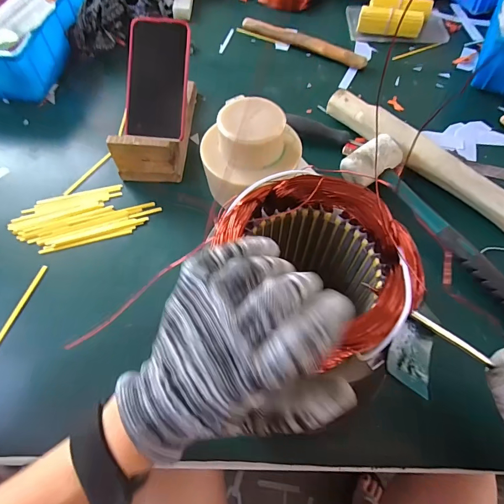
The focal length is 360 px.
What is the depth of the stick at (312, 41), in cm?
65.9
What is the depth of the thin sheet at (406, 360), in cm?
22.8
